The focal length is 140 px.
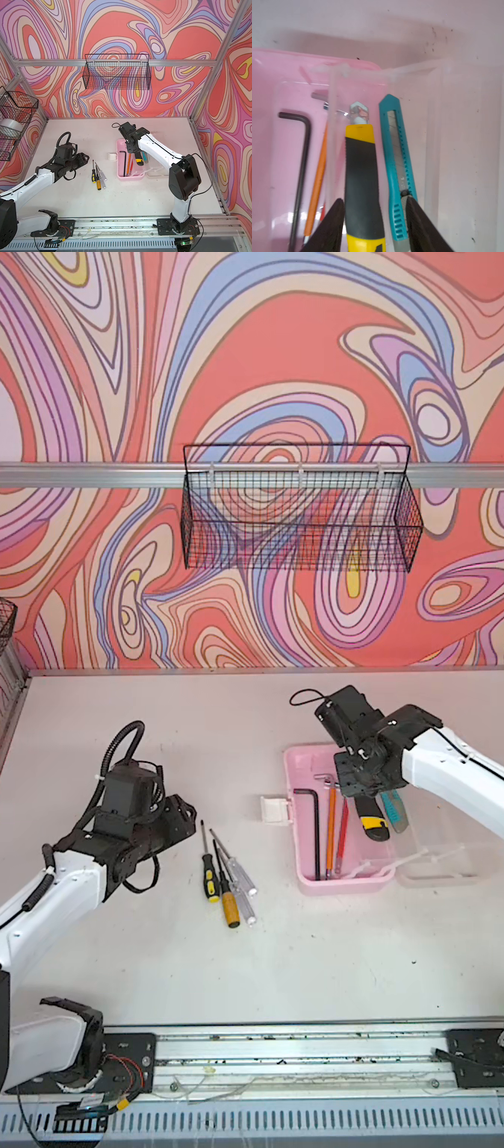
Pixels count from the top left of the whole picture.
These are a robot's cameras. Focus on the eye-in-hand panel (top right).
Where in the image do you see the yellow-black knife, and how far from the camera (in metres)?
(362, 174), 0.138 metres

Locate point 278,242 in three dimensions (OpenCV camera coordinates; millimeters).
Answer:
(-144, 159, 199)

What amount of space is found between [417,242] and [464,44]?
0.319 metres

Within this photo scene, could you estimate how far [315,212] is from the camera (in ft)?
0.674

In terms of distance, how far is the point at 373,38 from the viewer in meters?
0.233

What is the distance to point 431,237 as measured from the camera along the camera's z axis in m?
0.062

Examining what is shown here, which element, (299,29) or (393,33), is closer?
(299,29)

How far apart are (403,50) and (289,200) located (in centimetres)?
28.7

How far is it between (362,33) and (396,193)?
0.227 metres

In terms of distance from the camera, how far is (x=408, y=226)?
89mm

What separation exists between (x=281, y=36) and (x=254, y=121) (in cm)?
12.6

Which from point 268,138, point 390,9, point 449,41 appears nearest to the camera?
point 268,138

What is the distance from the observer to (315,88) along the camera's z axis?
0.688 ft

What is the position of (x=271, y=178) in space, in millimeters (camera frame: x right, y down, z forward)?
(-153, 70, 196)

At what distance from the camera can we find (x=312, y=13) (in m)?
0.211

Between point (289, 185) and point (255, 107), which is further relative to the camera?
point (289, 185)

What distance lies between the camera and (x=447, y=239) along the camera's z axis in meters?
0.254

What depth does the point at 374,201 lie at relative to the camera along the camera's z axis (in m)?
0.141
